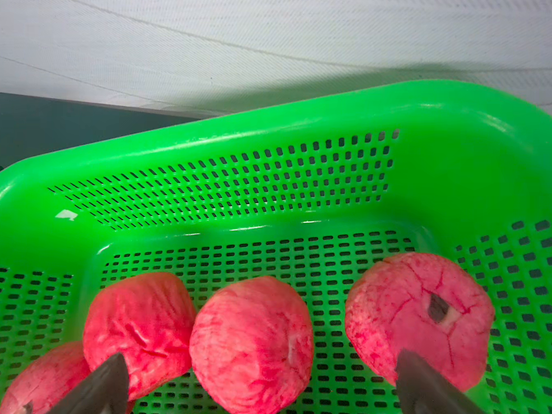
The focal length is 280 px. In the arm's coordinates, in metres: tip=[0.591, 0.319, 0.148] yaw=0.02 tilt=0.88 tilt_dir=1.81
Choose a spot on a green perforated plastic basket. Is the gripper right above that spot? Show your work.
Green perforated plastic basket: at (239, 143)
Spot straight below the gripper: (275, 364)
Gap right in the image ≈ -0.014 m
Gap up in the image ≈ 0.110 m
Image right, in the arm's axes = (cos(yaw), sin(yaw)) = (cos(0.02), sin(0.02)) = (1.000, 0.020)
Image up, in the arm's axes = (-sin(yaw), cos(yaw)) = (-0.020, 1.000)
Move = gap right × image right + gap up × image up = -0.014 × (1.000, 0.020) + 0.110 × (-0.020, 1.000) = (-0.016, 0.110) m
New position = tip + move = (0.591, 0.319) + (-0.016, 0.110) = (0.575, 0.429) m
Length of the move = √((-0.016)² + 0.110²) = 0.111 m
Lined up (within 0.02 m)? 0.111 ≥ 0.02, so no
